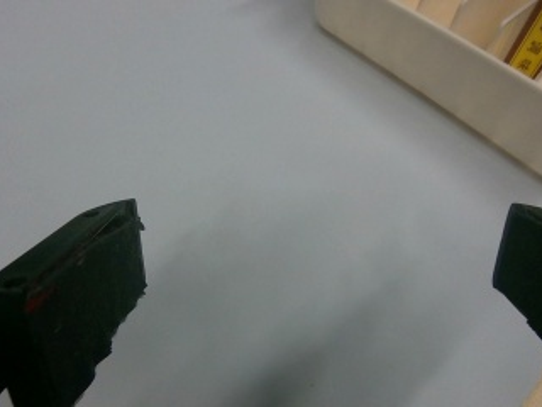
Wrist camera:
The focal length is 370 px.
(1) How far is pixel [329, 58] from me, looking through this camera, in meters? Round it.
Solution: 0.26 meters
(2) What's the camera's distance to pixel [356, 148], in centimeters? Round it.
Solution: 22 centimeters
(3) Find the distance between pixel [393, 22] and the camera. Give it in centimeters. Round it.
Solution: 21 centimeters
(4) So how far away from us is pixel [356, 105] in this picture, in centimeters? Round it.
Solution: 24 centimeters
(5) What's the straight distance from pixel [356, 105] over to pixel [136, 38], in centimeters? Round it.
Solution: 17 centimeters
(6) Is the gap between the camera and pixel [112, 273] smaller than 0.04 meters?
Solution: Nope
